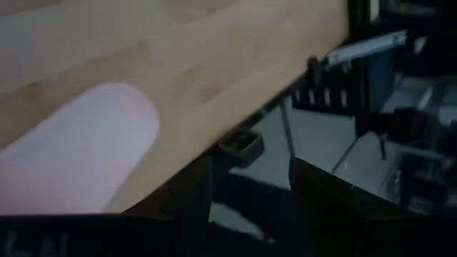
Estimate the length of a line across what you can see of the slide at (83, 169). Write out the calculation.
Actual size ≈ 10.2 cm
Edges: (47, 118), (108, 204)
Apparent size = √((108 − 47)² + (204 − 118)²) = 105 px
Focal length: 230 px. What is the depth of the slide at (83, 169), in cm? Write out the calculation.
Distance = focal length × actual size / apparent size = 230 × 10.2 / 105 = 22.3 cm
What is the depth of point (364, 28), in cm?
51.2
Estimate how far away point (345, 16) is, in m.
0.501
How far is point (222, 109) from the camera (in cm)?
31.4
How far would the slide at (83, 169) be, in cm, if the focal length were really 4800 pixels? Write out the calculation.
Distance = focal length × actual size / apparent size = 4800 × 10.2 / 105 = 466.3 cm
